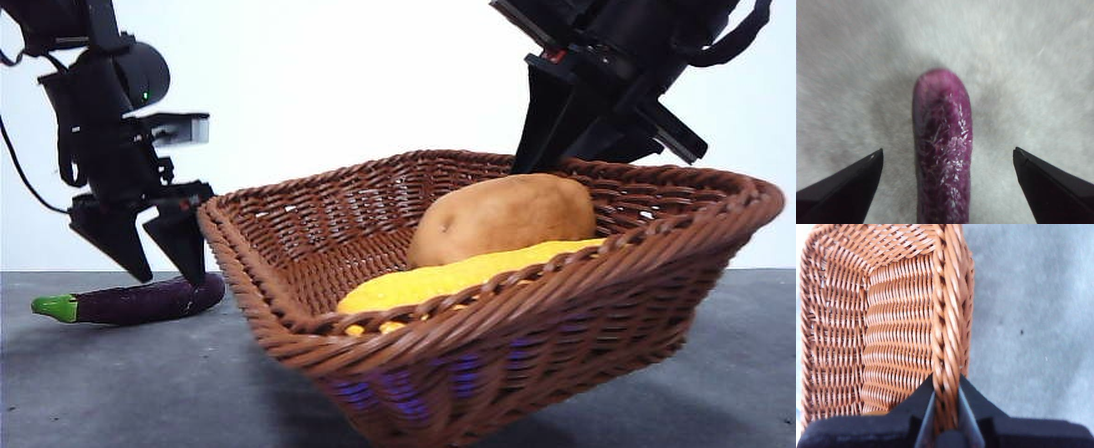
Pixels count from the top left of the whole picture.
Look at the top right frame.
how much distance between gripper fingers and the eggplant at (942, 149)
0.9 centimeters

